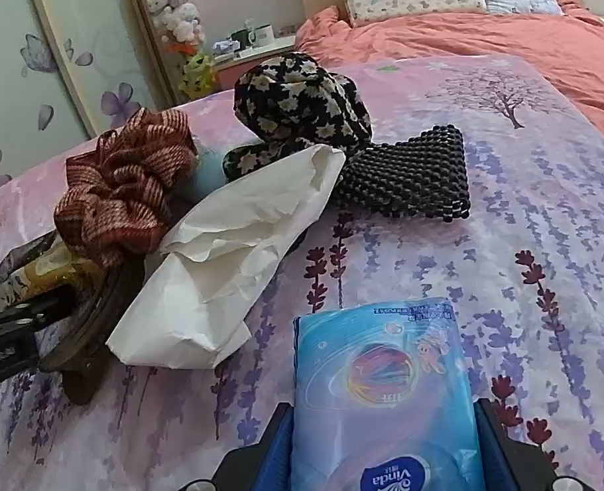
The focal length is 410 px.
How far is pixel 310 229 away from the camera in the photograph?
196 millimetres

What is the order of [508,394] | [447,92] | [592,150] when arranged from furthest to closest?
[447,92]
[592,150]
[508,394]

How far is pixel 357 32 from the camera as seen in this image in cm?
146.0

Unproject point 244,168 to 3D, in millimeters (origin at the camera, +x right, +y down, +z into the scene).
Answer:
(-26, -34, 176)

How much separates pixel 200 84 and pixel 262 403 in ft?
6.74

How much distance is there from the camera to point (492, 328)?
0.13 m

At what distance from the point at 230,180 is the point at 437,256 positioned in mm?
97

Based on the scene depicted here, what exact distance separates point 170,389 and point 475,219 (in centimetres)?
14.9

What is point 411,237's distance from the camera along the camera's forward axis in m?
0.17

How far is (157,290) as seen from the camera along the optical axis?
13.6 centimetres

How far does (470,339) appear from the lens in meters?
0.13

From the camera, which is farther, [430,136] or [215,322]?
[430,136]

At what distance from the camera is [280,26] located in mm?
1888

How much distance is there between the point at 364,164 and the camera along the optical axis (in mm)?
219

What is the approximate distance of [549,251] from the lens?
5.78 inches

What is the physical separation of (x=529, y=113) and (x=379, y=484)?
0.849ft

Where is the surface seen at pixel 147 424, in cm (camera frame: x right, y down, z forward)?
(-6.2, 6.4, 13.9)

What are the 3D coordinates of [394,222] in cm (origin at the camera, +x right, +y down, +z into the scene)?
(4.2, -1.1, 18.4)

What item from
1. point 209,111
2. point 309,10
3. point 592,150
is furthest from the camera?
point 309,10

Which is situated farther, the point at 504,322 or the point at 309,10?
the point at 309,10

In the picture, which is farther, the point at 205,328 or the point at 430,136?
the point at 430,136

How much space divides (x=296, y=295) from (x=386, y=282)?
37 mm

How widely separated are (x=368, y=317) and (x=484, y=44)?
1.39m
